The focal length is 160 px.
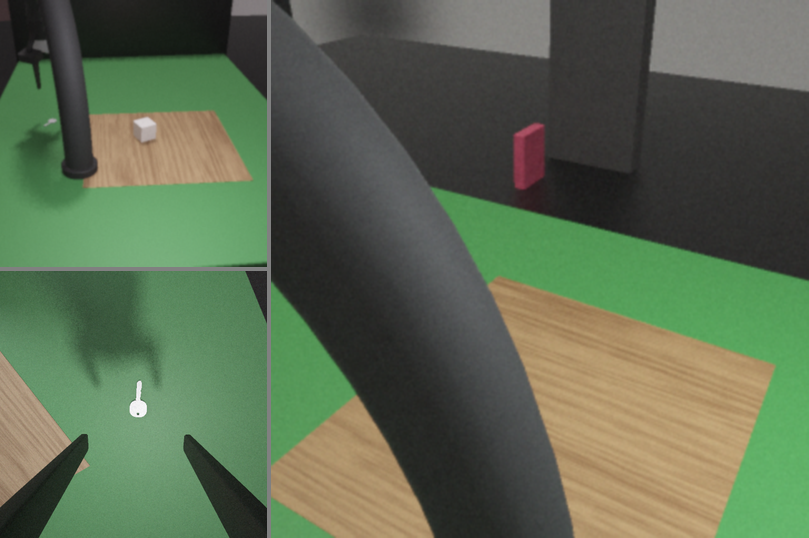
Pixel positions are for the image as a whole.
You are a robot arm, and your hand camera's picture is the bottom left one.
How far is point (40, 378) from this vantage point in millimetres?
210

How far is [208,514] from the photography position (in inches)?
9.91

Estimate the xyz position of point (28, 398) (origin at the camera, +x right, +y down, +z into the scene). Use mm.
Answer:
(-139, -8, 216)

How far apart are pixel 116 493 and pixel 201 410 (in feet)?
0.592

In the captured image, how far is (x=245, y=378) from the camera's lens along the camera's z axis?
0.202 metres

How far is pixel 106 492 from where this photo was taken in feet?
0.808

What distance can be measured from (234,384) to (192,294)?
12.4 cm

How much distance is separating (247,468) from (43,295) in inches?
14.20

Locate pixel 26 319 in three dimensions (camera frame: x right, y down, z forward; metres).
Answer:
(-0.126, -0.102, 0.195)

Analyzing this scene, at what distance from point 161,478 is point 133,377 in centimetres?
15.8

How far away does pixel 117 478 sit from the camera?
9.47 inches

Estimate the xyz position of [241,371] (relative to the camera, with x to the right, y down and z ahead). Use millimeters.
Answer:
(144, -43, 200)

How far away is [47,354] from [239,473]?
1.055ft

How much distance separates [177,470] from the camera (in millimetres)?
235

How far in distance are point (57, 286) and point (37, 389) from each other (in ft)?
0.414

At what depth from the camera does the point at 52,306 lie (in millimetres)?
191

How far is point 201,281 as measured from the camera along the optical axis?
0.179m

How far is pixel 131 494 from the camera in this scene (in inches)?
9.71
